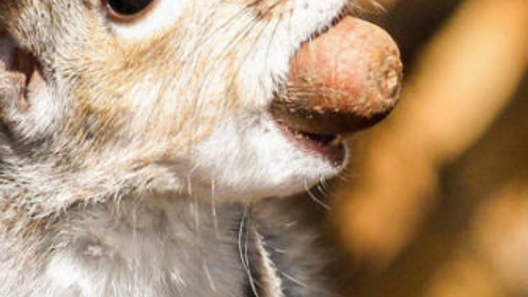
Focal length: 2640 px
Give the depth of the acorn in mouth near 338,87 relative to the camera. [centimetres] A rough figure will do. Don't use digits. Thirty-five centimetres
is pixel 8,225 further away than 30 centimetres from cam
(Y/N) Y
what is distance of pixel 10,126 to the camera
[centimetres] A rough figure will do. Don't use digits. Thirty-eight centimetres
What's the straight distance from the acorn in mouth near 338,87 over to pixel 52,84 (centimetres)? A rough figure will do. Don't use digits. Five centimetres
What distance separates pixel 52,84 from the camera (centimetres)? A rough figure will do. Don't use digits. Thirty-eight centimetres
